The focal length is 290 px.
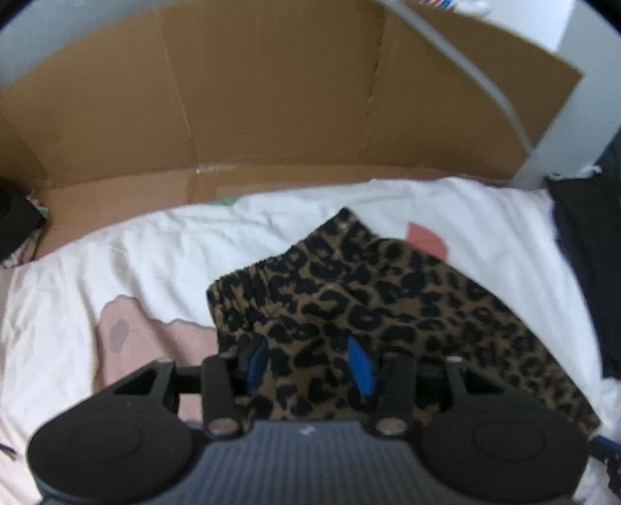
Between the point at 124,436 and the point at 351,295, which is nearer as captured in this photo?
the point at 124,436

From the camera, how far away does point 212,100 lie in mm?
257

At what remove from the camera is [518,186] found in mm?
319

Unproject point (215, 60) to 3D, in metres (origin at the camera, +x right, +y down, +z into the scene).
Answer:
(-0.091, -0.211, 0.214)

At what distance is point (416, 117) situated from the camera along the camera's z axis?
25.8cm

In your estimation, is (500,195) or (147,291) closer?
(147,291)

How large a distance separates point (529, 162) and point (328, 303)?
34.6cm

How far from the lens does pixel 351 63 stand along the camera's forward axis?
21.3 centimetres

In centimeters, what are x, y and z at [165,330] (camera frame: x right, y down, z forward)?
(-11.9, 4.5, 21.7)

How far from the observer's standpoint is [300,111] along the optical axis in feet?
0.884

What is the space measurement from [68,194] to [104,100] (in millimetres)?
169

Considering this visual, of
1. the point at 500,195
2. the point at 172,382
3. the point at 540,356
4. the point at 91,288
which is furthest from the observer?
the point at 500,195

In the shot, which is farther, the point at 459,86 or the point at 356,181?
the point at 356,181

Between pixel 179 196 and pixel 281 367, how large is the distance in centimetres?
23.4

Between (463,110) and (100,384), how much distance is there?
0.438 metres

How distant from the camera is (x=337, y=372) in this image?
0.178m

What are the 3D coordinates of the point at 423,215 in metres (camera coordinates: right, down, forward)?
(0.116, -0.061, 0.271)

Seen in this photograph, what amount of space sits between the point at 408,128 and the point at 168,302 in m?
0.298

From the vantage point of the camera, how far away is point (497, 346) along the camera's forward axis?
0.642 ft

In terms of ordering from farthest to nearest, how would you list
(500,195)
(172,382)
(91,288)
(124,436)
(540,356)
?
1. (500,195)
2. (91,288)
3. (540,356)
4. (172,382)
5. (124,436)

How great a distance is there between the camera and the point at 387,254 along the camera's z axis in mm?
220

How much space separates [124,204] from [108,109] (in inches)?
5.06

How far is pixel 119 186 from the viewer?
31.3 centimetres
